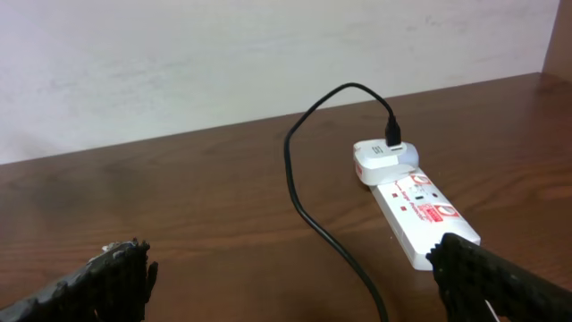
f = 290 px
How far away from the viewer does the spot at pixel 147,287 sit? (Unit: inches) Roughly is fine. The spot at pixel 147,287 appears at a camera distance of 4 inches.
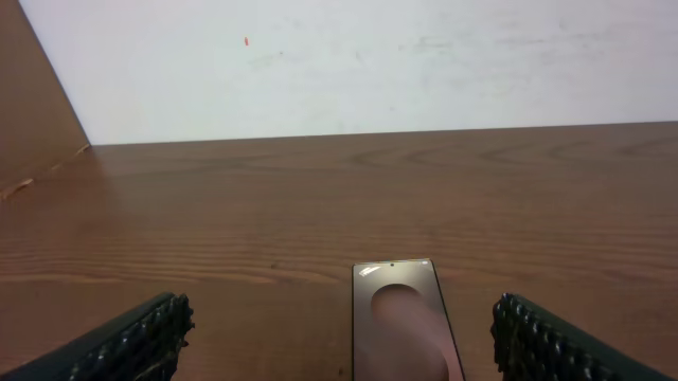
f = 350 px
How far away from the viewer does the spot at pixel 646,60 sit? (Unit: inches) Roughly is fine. The spot at pixel 646,60 appears at a camera distance of 21 inches.
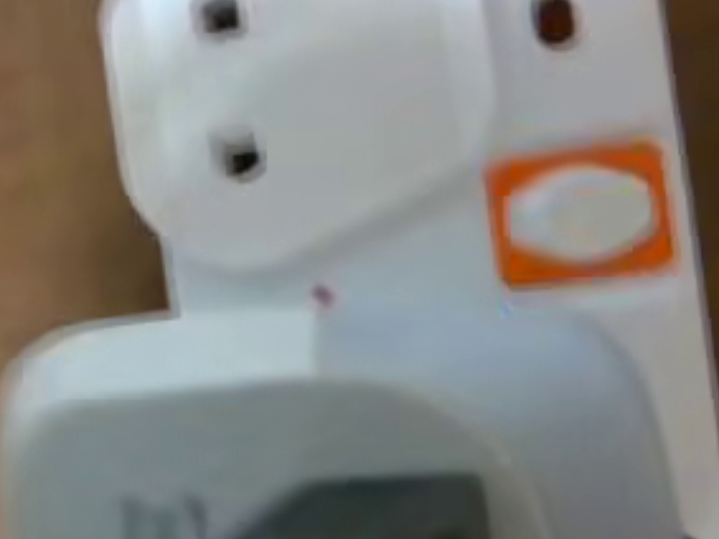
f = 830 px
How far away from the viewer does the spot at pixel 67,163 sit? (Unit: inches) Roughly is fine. The spot at pixel 67,163 appears at a camera distance of 6 inches.
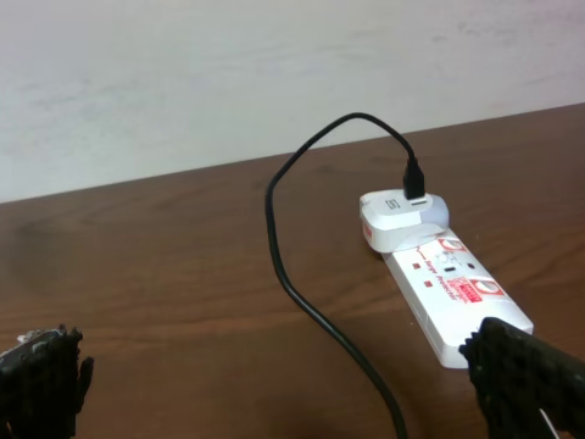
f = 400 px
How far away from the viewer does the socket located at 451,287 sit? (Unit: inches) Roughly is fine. The socket located at 451,287 appears at a camera distance of 12 inches.
